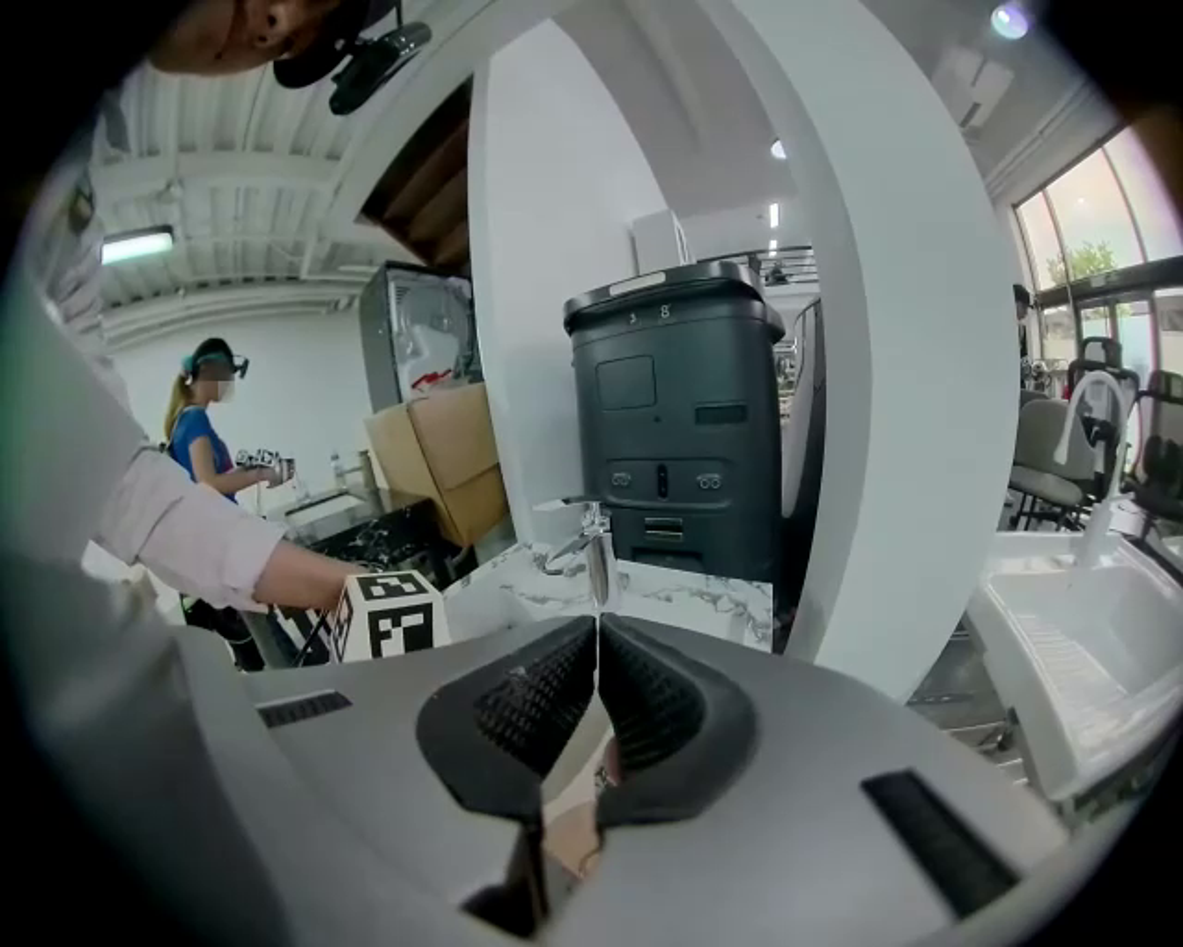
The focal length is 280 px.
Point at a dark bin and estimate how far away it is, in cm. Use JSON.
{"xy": [684, 417], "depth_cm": 63.9}
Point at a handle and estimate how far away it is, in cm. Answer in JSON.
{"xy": [597, 524], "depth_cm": 35.4}
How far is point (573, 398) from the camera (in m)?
1.06
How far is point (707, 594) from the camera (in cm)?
35.4
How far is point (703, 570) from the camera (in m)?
0.72
